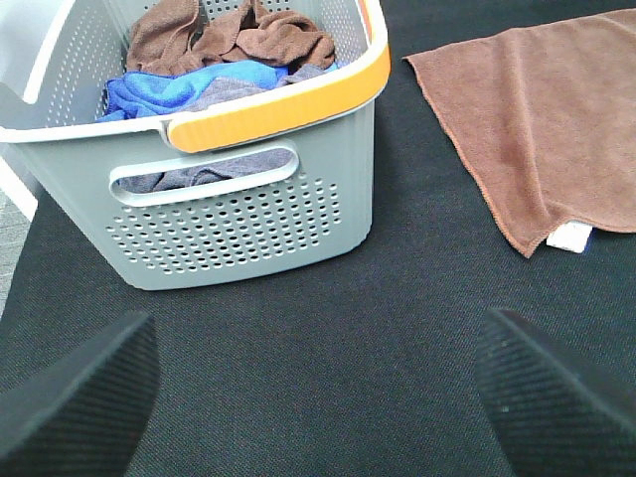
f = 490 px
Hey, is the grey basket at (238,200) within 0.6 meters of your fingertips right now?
yes

